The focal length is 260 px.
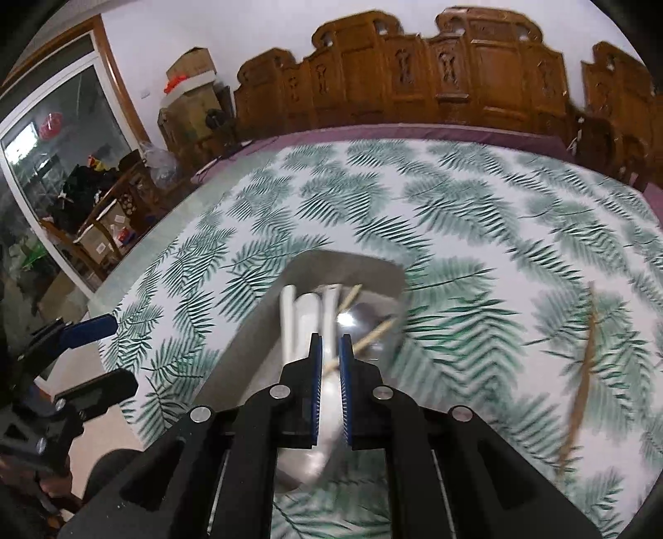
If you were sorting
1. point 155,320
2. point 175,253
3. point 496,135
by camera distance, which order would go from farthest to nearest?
1. point 496,135
2. point 175,253
3. point 155,320

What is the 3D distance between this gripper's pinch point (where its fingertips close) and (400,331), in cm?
11.3

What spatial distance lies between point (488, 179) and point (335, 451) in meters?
0.466

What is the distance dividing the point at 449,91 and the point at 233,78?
1578mm

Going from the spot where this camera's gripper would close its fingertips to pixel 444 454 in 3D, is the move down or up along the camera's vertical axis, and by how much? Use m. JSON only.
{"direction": "down", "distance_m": 0.017}

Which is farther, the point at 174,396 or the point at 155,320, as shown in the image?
the point at 155,320

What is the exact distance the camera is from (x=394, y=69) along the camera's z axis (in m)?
0.911

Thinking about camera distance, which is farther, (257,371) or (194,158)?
(194,158)

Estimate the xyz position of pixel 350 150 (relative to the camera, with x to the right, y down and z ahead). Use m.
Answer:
(0.053, -0.333, 0.597)

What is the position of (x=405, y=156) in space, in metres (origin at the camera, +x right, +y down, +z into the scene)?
(0.166, -0.273, 0.500)

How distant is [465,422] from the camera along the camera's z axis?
6.1 centimetres

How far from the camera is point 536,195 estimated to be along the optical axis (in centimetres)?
30.9

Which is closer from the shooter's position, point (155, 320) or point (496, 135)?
point (155, 320)

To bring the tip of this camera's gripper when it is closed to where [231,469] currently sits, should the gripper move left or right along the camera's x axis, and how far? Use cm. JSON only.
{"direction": "left", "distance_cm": 2.4}

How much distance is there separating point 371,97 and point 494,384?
1367mm

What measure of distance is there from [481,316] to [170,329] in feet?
1.323

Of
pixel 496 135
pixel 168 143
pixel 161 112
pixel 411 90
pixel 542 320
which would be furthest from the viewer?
pixel 168 143

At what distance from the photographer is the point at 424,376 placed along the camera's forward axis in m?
0.197

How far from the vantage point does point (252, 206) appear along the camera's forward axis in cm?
51.8

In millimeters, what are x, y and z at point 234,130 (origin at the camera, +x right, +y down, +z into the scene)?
(-739, -1158, 1639)

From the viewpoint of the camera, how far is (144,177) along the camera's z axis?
960mm

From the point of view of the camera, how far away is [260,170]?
2.260 feet

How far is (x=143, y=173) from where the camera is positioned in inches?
37.50

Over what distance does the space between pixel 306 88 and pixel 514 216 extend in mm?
1455

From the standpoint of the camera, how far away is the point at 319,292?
0.290 m

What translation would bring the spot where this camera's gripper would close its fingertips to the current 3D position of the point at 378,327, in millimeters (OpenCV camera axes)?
(41, 5, 88)

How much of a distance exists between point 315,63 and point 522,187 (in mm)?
1388
